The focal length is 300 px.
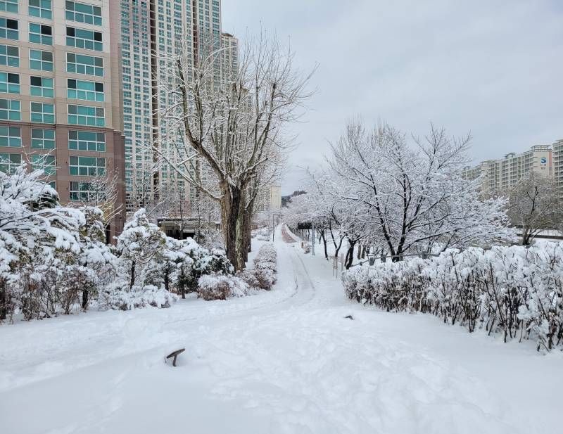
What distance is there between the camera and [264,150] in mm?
15570

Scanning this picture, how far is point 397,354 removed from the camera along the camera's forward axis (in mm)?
3359

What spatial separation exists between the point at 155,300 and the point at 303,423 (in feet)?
21.8

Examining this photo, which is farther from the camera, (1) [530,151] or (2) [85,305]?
(1) [530,151]

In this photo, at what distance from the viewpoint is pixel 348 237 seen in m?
18.9

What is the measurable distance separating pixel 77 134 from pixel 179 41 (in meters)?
22.6

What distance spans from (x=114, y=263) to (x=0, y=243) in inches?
122

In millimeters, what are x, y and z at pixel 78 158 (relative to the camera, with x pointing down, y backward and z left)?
(-5589, -28562, 19429)

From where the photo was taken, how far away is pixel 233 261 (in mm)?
13188

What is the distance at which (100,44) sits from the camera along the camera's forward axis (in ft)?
96.9

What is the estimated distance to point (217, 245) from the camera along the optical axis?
23.3 meters

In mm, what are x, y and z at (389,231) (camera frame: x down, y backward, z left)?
(619, -13117, -4747)

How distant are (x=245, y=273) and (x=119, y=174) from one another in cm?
2225

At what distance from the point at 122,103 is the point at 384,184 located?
3330 cm

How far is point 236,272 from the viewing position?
12.8 metres

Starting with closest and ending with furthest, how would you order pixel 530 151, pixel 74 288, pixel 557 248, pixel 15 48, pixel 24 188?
pixel 557 248 → pixel 24 188 → pixel 74 288 → pixel 15 48 → pixel 530 151

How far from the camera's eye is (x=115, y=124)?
3095 cm

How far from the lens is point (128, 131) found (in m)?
70.6

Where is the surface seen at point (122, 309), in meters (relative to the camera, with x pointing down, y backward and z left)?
(2.32, -7.52, 4.00)

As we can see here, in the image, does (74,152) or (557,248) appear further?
(74,152)

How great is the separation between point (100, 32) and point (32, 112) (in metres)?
10.1

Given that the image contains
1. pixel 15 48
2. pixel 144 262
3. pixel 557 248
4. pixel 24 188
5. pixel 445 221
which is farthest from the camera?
pixel 15 48
